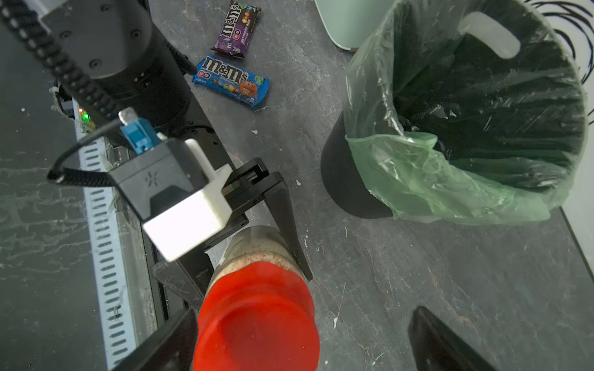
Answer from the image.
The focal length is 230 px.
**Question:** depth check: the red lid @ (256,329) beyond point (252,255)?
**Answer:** No.

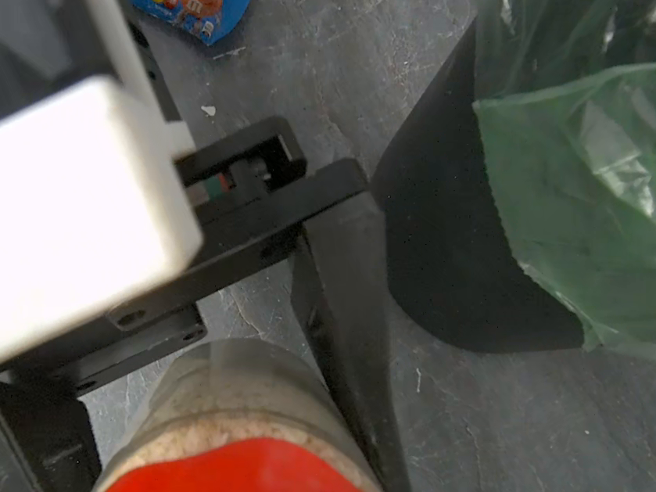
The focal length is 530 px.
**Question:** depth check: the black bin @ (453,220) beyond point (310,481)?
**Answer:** Yes.

